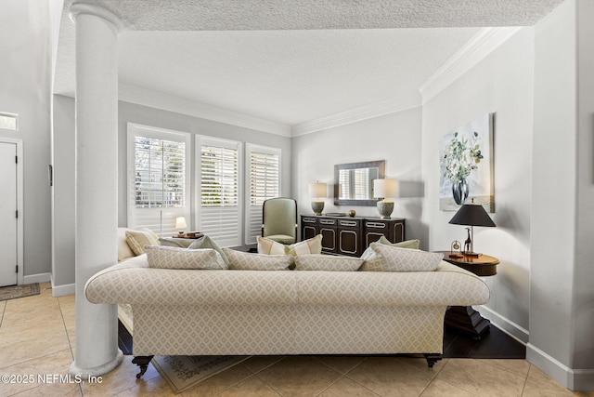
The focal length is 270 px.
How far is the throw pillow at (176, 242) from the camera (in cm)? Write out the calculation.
Opposite edges: (158, 239), (193, 242)
Physical size ≈ 28.1 cm
Apparent size = sqrt((193 - 158)^2 + (242 - 239)^2) = 35 px
Distance from the camera = focal length * physical size / apparent size = 270 * 28.1 / 35 = 216.8 cm
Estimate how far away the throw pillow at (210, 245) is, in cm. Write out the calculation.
Opposite edges: (188, 245), (229, 264)
Physical size ≈ 34.8 cm
Apparent size = sqrt((229 - 188)^2 + (264 - 245)^2) = 45 px
Distance from the camera = focal length * physical size / apparent size = 270 * 34.8 / 45 = 208.8 cm
